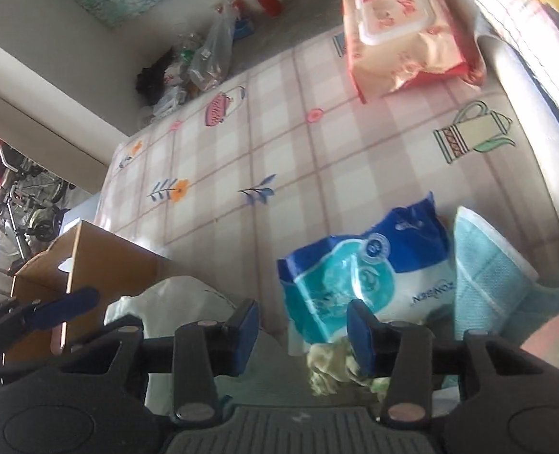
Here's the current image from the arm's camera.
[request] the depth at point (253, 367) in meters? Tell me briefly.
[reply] The depth of point (253, 367) is 0.260 metres.
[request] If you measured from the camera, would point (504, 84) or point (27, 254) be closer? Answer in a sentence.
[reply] Of point (27, 254) and point (504, 84), the one nearer the lens is point (504, 84).
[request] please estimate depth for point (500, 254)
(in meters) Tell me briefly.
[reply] The distance between the lens and point (500, 254) is 0.164 metres.
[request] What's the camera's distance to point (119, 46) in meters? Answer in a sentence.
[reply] From the viewpoint of this photo, point (119, 46) is 1.661 metres away.
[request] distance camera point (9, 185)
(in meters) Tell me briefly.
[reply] The scene depth at point (9, 185) is 1.608 metres.
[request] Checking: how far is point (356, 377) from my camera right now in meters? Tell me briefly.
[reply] The scene depth at point (356, 377) is 0.192 metres.
